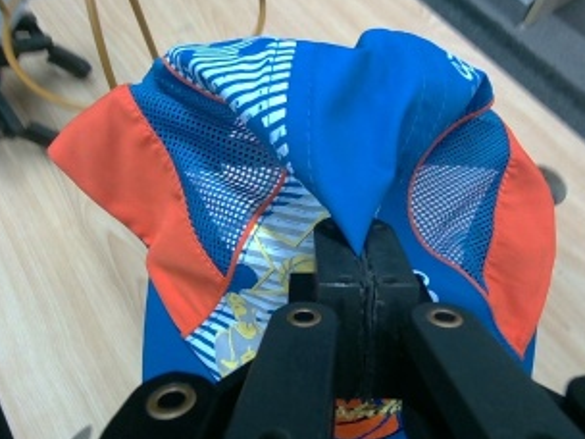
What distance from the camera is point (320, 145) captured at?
103mm

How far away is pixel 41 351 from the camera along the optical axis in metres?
0.35

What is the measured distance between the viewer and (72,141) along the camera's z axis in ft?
0.47

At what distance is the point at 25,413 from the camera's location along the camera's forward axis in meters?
0.33

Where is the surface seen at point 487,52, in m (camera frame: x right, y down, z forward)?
(0.638, -0.543, 1.329)

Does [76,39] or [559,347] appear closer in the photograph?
[559,347]

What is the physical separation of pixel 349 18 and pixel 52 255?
1.401 ft

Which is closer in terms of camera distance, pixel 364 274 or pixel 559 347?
pixel 364 274

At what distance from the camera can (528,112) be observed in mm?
459

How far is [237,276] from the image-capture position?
13.3 cm

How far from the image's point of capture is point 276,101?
10.9 cm

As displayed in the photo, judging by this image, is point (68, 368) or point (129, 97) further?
point (68, 368)

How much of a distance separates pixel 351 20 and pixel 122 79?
0.928ft

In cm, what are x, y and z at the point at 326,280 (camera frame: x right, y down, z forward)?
(0.7, 1.2, 8.3)

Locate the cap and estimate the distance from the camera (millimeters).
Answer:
(331,174), 102 millimeters

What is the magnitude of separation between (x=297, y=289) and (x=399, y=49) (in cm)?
8.0

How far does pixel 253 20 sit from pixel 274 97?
464 mm

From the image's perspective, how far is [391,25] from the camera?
0.52 m
